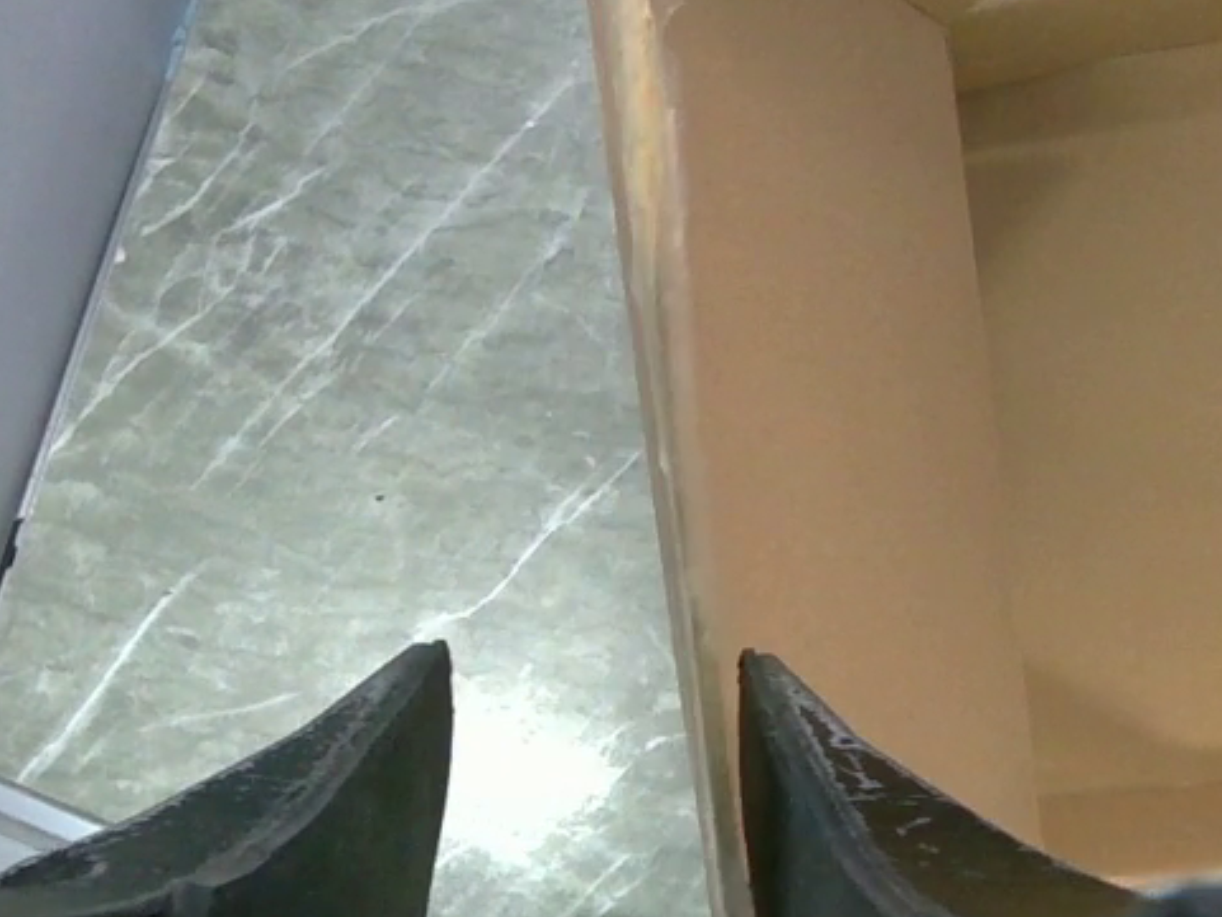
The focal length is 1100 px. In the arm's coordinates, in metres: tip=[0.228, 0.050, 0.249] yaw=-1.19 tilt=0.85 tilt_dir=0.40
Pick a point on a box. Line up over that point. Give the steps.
Box: at (1124, 255)
Spot straight below the gripper: (641, 563)
Gap right in the picture ≈ 0.163 m
Gap up in the picture ≈ 0.107 m
Picture right, in the arm's axes = (cos(yaw), sin(yaw)) = (cos(-1.19), sin(-1.19)) = (0.372, -0.928)
Picture up, in the arm's axes = (-sin(yaw), cos(yaw)) = (0.928, 0.372)
Move = gap right × picture right + gap up × picture up = 0.163 × (0.372, -0.928) + 0.107 × (0.928, 0.372) = (0.160, -0.111) m
Target = tip + move = (0.228, 0.050) + (0.160, -0.111) = (0.388, -0.061) m
Length of the move = √(0.160² + (-0.111)²) = 0.195 m
Lined up to begin with (within 0.02 m)? 0.195 ≥ 0.02, so no
